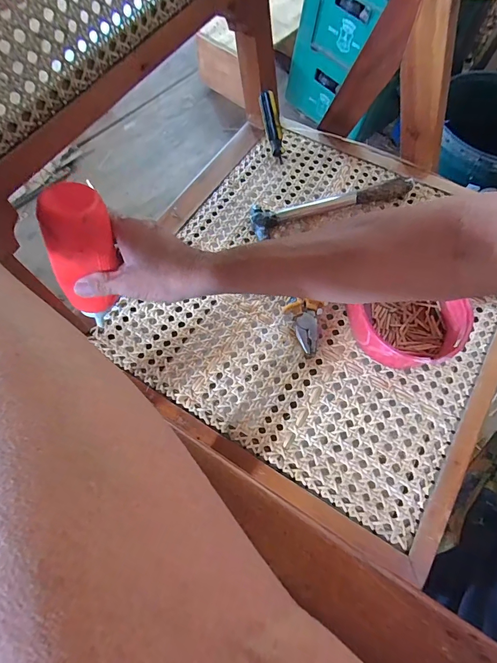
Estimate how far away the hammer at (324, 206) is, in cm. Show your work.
Edge pixels: (250, 222), (411, 189)
True size across the view ≈ 23.4 cm
Apparent size = √((411 − 250)² + (222 − 189)²) = 164 px
Focal length ≈ 370 px
Depth = focal length × true size ÷ apparent size = 370 × 23.4 ÷ 164 = 52.8 cm
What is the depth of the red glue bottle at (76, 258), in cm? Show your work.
Edge pixels: (59, 182), (100, 321)
True size across the view ≈ 14.1 cm
Apparent size = √((100 − 59)² + (321 − 182)²) = 145 px
Depth = focal length × true size ÷ apparent size = 370 × 14.1 ÷ 145 = 36.0 cm
